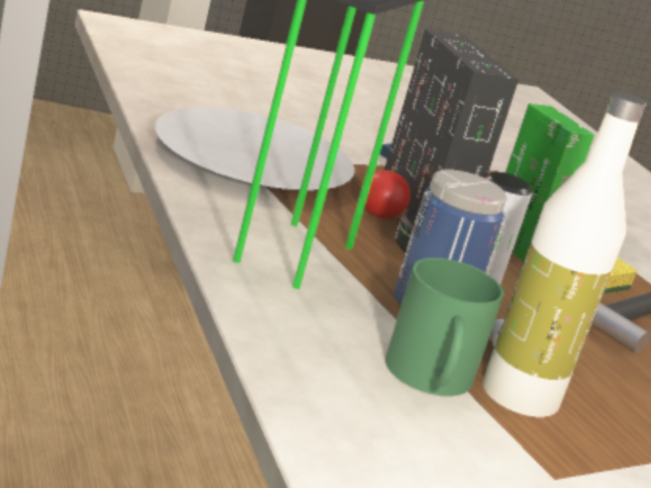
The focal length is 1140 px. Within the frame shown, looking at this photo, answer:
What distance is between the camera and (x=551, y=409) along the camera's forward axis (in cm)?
104.2

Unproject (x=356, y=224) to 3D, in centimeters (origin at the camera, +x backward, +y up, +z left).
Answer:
(-125.9, 2.2, -3.4)

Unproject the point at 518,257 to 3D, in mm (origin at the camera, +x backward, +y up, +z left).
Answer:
(-1372, -16, -235)

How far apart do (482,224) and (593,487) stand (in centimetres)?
28.2

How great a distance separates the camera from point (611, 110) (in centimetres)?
94.8

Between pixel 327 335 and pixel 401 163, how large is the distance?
16.92 inches

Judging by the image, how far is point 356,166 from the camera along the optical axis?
4.991 feet

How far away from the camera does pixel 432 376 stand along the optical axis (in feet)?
3.349

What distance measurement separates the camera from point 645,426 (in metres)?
1.071

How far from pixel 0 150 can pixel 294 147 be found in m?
0.928

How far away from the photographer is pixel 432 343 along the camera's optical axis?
1.009m

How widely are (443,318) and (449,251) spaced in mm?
135

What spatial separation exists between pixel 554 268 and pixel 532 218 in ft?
1.232

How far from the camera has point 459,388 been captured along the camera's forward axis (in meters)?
1.034

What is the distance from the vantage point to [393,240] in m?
1.327

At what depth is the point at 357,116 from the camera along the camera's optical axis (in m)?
1.727

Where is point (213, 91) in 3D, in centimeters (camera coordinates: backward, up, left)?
(-165.8, 22.1, 16.1)
